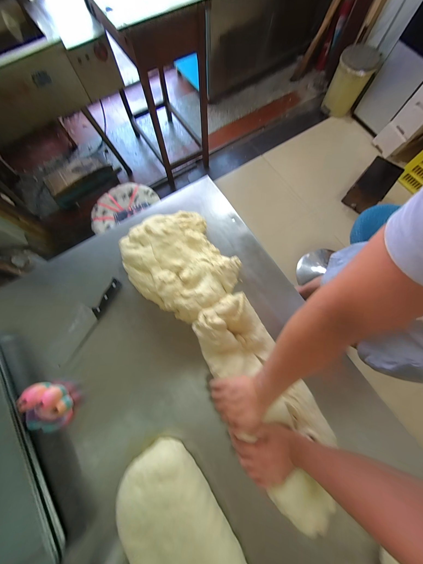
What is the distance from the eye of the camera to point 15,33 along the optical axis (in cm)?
105.5

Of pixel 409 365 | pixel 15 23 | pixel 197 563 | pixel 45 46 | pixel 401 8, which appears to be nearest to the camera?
pixel 197 563

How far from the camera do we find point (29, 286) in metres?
0.64

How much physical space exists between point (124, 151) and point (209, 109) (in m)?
0.87

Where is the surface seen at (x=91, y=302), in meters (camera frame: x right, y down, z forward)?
(-0.379, 0.065, 0.619)

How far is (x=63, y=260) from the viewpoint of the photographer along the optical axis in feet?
2.16

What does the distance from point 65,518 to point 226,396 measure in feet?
1.88

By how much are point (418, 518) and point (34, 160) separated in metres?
2.57

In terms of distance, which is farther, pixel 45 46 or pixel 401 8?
pixel 401 8

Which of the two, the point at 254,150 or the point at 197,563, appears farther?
the point at 254,150

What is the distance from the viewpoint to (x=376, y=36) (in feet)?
4.64

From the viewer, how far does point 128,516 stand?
1.405 feet

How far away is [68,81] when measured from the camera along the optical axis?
3.374 feet

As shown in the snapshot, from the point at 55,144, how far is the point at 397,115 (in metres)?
2.68

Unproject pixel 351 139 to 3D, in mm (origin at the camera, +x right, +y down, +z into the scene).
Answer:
(1192, -1208, 1658)

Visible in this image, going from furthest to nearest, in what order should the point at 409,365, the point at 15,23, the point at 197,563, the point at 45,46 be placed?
the point at 15,23 > the point at 45,46 > the point at 409,365 > the point at 197,563

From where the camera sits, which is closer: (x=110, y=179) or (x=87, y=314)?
(x=87, y=314)

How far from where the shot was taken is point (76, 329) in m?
0.60

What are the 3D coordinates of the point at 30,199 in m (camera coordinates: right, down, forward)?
(-1.409, -0.645, 1.520)

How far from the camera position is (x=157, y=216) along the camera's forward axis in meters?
0.62

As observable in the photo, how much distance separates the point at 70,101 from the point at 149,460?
5.684 feet

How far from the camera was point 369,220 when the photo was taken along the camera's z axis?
2.720 ft

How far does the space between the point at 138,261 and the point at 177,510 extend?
23.27 inches
